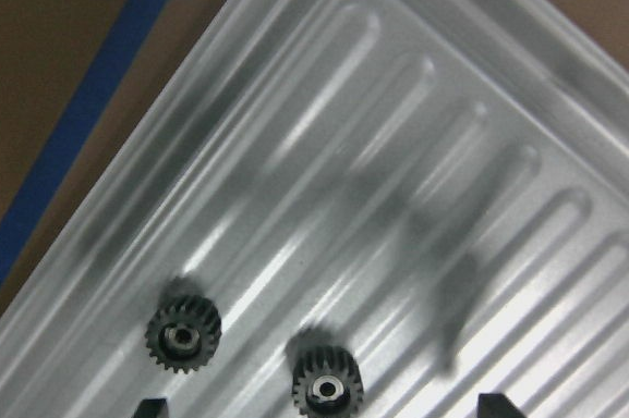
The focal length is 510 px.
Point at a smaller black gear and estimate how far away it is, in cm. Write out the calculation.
Pixel: (184, 331)
Edges: (167, 367), (201, 298)
Apparent size = √((201 - 167)² + (367 - 298)²) = 77 px
Real size ≈ 2.3 cm
Depth = focal length · real size / apparent size = 510 · 2.3 / 77 = 15.2 cm
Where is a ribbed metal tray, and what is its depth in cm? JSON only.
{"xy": [380, 162], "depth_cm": 14.9}
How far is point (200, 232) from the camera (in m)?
0.155
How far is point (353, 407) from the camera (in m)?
0.152
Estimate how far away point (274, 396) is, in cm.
16.6
